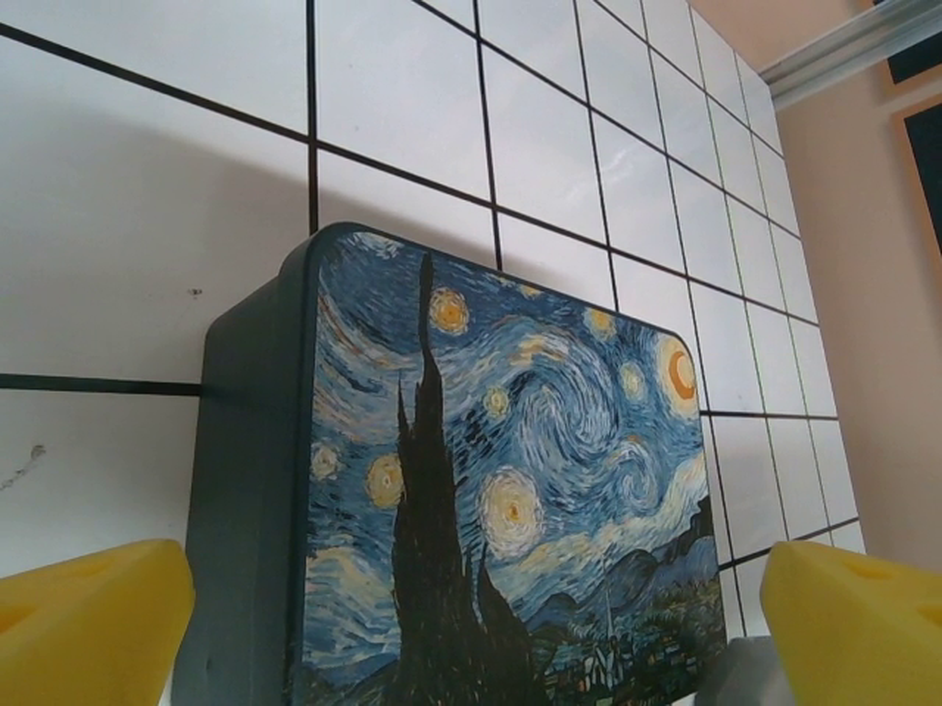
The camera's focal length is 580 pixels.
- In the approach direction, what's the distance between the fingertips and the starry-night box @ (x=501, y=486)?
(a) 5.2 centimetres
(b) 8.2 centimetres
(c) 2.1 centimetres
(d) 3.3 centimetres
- (a) 5.2 centimetres
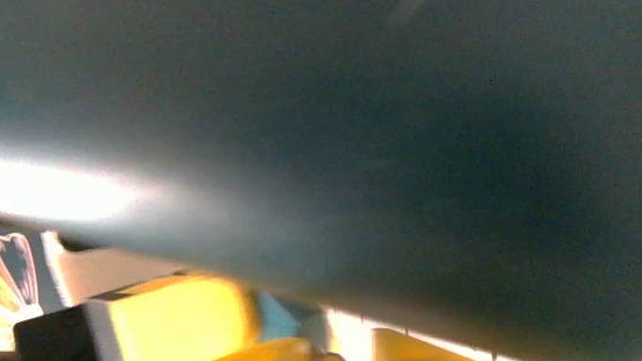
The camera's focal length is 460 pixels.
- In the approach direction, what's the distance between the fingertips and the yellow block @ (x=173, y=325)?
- 1.2 centimetres
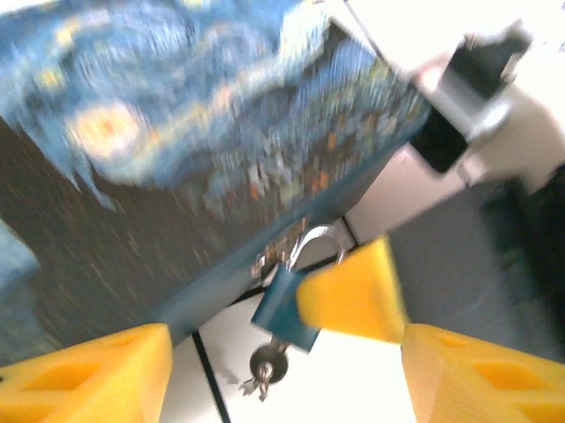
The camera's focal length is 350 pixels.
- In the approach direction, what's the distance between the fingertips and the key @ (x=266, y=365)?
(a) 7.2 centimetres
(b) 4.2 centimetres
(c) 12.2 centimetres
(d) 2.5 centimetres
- (d) 2.5 centimetres
